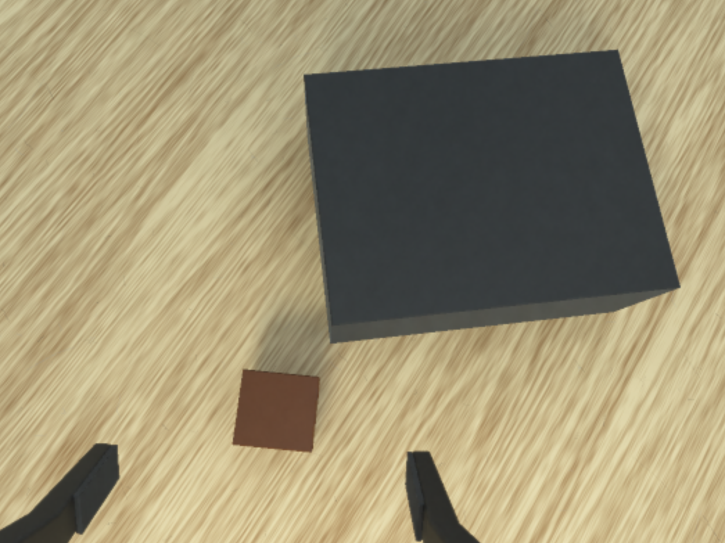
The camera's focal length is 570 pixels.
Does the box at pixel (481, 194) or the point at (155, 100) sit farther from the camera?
point at (155, 100)

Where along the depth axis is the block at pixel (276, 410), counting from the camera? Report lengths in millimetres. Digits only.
260

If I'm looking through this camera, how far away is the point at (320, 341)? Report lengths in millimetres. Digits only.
311

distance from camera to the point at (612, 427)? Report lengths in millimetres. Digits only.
310

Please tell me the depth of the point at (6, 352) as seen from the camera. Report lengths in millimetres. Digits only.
298

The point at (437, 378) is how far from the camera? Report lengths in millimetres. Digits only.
310

